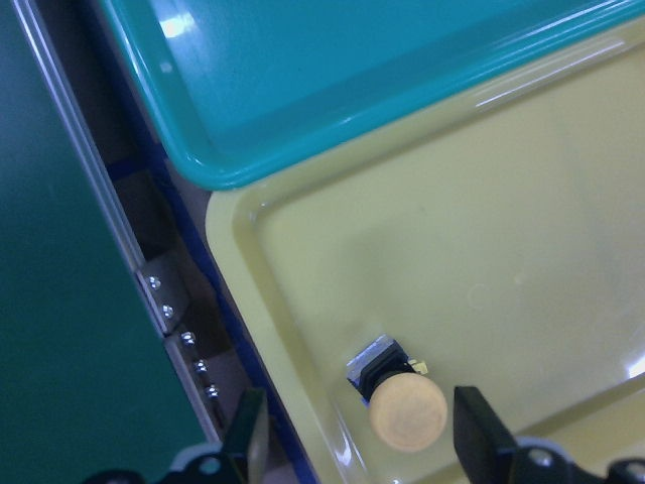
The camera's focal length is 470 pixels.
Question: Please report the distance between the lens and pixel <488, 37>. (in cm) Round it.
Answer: 28

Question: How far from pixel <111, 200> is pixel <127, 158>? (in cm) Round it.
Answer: 6

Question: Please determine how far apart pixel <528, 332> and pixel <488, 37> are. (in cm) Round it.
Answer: 18

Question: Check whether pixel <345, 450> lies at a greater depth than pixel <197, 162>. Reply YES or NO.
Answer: YES.

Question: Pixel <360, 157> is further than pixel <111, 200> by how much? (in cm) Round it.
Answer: 6

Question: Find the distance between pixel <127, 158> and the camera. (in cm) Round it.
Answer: 27

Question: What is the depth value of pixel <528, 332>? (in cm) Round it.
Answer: 30

